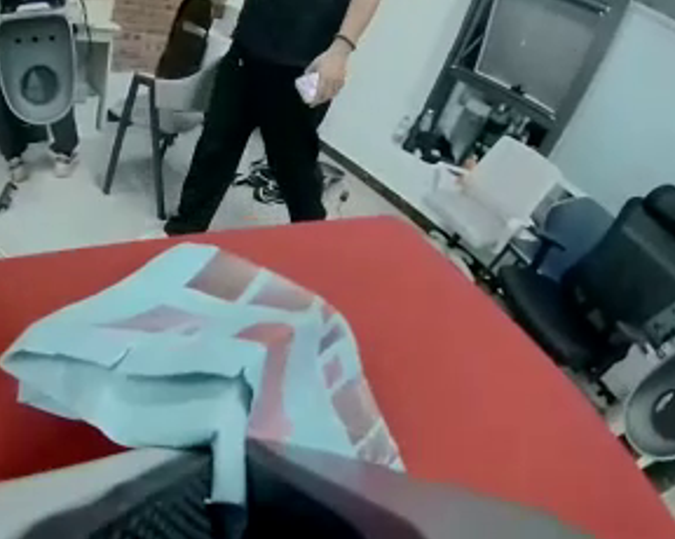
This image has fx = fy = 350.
Of the surface at column 481, row 216 and the surface at column 324, row 83, which is a longer way from the camera?
surface at column 481, row 216
Give the depth of the surface at column 160, row 181 relative to the camera. Answer in feet.
4.6
Estimate the distance from the camera to the surface at column 371, row 83. Answer in feet.
8.7
depth from camera for the surface at column 376, row 48
Answer in feet.
8.3
When you look at this photo, can you tell me which of the two, the surface at column 387, row 183 or the surface at column 476, row 369, is positioned farther away from the camera that took it?
surface at column 387, row 183
Now find how far the surface at column 160, row 181 is from the surface at column 476, row 369. Answer in feet.
4.9
What is the distance between the surface at column 387, row 183 and the surface at column 324, row 83, measured point to point? Answer in feet.
6.5
Determine the distance from the surface at column 371, row 83 to the surface at column 481, row 216. Answer in feet.
4.5
